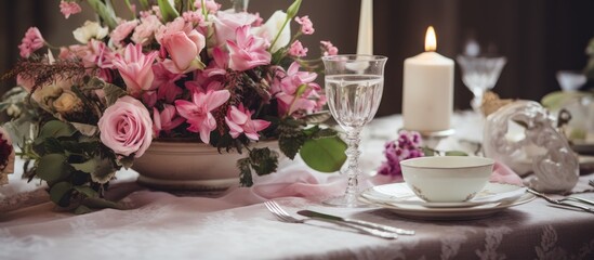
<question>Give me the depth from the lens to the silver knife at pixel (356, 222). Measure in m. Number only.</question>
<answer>1.57</answer>
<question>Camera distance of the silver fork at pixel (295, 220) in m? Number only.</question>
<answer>1.62</answer>
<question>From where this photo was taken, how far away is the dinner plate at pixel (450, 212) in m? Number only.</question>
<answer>1.60</answer>
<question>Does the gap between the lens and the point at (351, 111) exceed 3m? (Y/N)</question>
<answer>N.</answer>
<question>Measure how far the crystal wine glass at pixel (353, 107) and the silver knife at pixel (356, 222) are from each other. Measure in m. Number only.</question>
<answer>0.22</answer>
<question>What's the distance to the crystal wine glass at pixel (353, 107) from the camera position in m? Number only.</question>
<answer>1.74</answer>
